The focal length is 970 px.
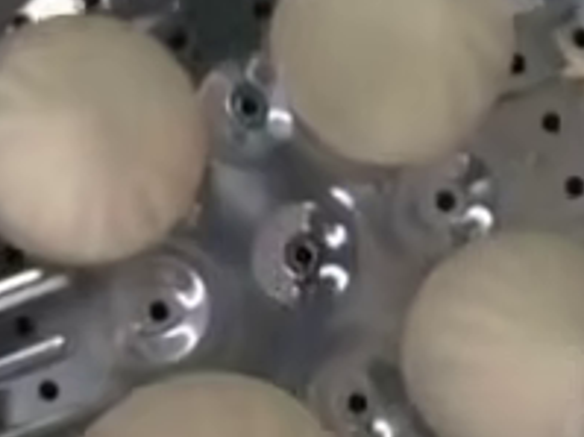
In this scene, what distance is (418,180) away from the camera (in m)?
0.343

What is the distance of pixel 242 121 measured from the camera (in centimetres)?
33.4

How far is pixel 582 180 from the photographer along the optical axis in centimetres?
35.2

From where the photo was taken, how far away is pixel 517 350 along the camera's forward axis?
0.288 meters

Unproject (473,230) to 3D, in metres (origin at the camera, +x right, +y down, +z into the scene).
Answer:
(0.061, 0.005, 0.343)

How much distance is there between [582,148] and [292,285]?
0.113 metres

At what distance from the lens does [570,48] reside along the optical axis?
359mm

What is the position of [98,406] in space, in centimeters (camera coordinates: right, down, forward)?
(-6.4, 6.2, 31.1)

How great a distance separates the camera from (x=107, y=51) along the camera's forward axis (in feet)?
0.930

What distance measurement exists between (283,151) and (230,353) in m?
0.071

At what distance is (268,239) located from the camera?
0.330m

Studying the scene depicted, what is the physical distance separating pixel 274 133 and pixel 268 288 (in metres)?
0.053

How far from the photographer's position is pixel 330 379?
0.327m

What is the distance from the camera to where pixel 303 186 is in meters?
0.335

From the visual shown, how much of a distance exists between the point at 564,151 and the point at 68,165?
0.579 ft

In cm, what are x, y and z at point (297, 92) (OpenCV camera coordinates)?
(0.1, -3.9, 31.8)

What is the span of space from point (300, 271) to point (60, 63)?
107 millimetres
